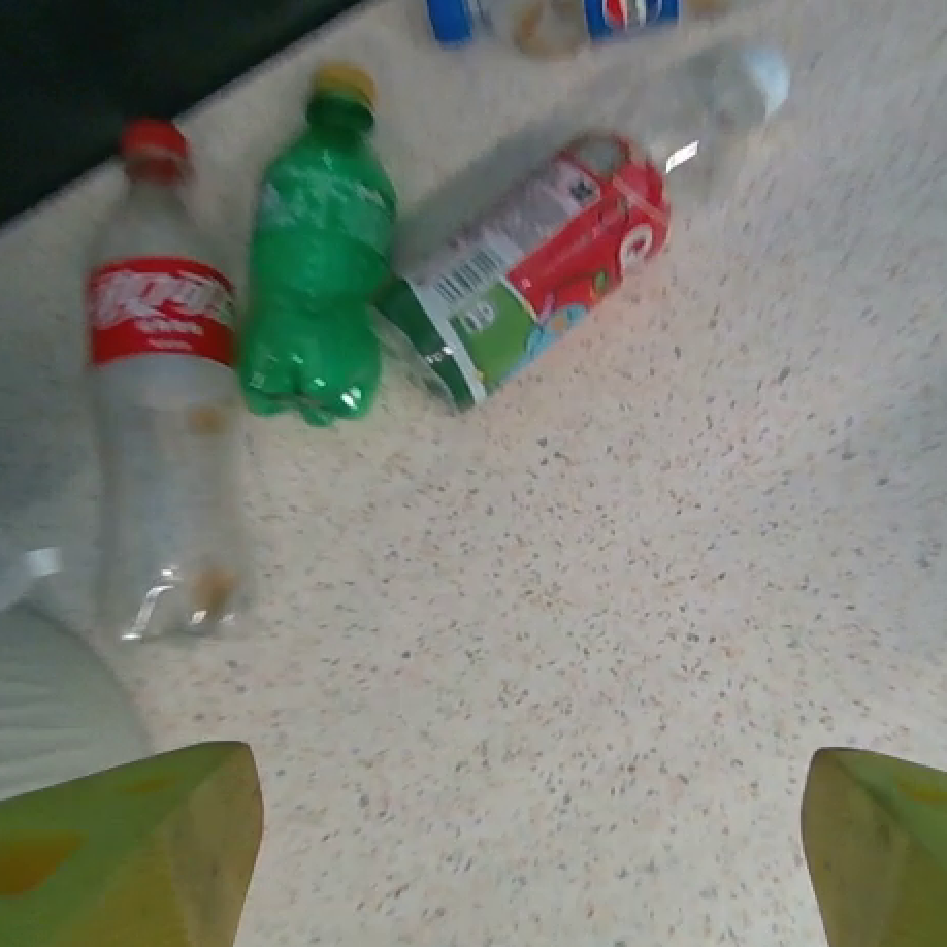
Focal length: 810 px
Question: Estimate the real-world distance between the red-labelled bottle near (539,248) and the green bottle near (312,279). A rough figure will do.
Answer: 9 centimeters

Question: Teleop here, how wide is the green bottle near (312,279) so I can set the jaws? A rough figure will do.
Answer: 6 centimeters

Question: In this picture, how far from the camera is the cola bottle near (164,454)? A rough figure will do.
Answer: 34 centimeters

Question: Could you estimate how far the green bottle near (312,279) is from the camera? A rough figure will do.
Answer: 33 centimeters

